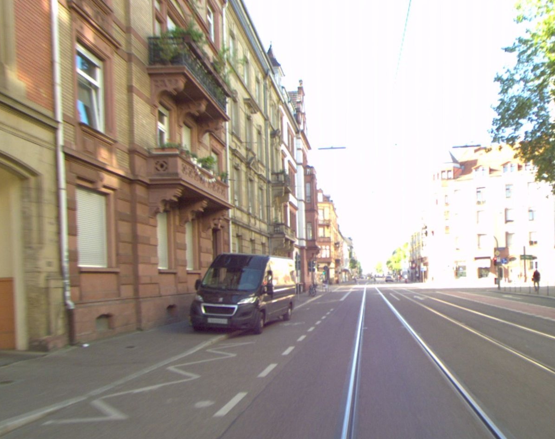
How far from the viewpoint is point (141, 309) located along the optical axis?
13.4 metres

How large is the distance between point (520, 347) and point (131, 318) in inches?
420

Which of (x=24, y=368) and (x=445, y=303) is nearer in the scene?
(x=24, y=368)

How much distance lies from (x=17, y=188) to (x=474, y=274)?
59.2 m

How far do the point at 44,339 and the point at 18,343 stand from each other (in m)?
0.52

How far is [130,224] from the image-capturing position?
13751 millimetres

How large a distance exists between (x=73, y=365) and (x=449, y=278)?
2332 inches

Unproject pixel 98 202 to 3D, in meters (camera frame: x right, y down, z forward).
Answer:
(-4.60, -0.33, 12.92)

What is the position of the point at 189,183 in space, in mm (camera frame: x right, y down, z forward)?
(-2627, -1058, 15122)

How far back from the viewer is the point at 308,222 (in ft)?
152

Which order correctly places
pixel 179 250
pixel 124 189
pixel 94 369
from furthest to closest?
pixel 179 250
pixel 124 189
pixel 94 369

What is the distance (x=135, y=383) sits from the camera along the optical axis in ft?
25.2

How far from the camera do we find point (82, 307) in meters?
11.3

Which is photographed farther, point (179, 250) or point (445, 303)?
point (445, 303)

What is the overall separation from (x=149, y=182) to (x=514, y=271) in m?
56.0

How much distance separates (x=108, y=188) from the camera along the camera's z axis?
12.9 metres

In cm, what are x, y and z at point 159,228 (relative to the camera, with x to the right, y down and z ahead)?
(-380, 42, 1575)

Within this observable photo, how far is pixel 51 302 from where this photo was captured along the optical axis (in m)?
10.4

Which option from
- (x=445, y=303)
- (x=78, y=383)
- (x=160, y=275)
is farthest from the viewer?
(x=445, y=303)

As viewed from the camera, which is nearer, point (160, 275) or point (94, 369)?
point (94, 369)

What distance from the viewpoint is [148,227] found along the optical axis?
14.4 m

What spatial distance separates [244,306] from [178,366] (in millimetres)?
3646

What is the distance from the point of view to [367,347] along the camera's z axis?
9296 millimetres
